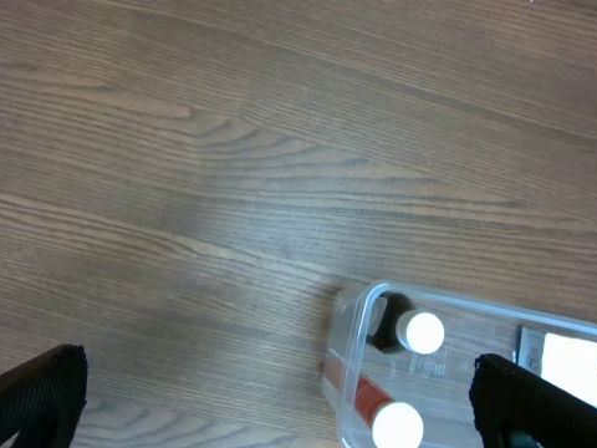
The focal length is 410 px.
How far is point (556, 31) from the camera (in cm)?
47.1
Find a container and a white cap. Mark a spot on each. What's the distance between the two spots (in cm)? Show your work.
Container: pixel (421, 380), depth ≈ 41.1 cm
White cap: pixel (396, 421), depth ≈ 25.1 cm
Difference in the image plane ≈ 8.1 cm
Depth difference = 41.1 - 25.1 = 16.0 cm
Total distance = sqrt(difference in the image plane^2 + depth difference^2) = sqrt(8.1^2 + 16.0^2) = 17.9 cm
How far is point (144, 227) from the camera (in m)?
0.379
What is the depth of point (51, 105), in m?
0.373
